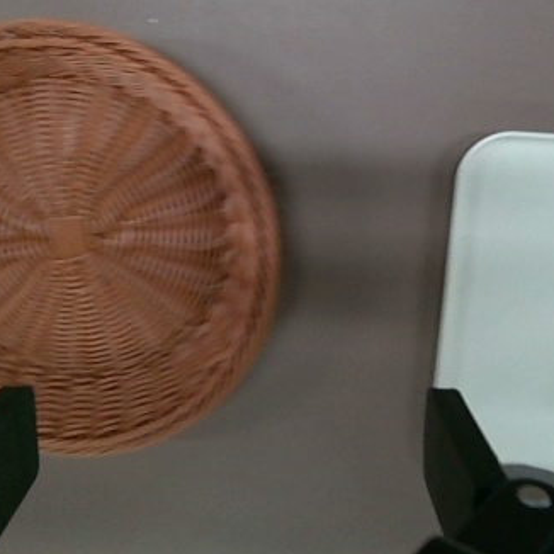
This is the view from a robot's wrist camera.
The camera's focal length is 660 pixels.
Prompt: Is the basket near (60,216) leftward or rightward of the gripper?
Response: left

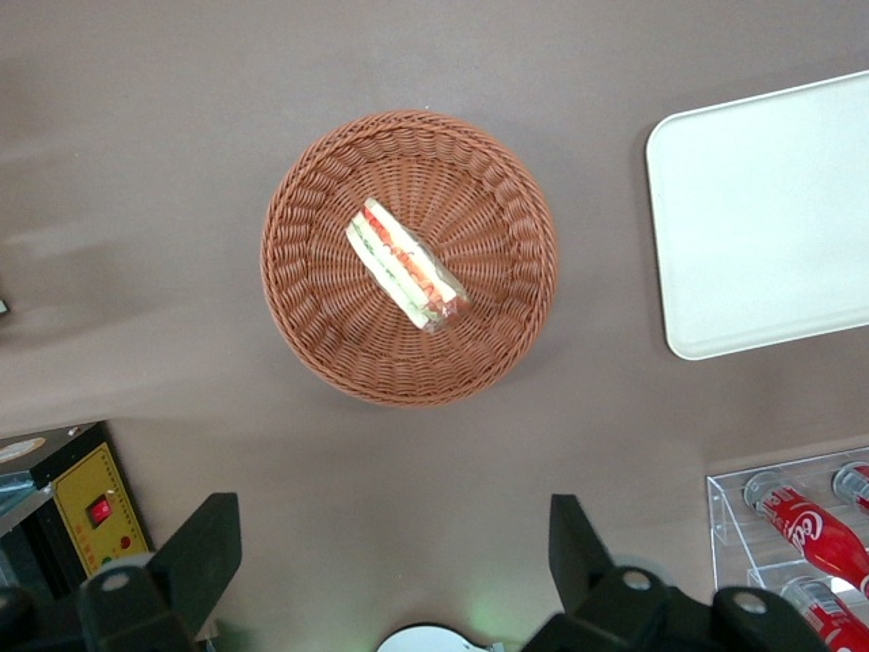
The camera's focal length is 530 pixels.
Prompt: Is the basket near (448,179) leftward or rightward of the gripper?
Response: right

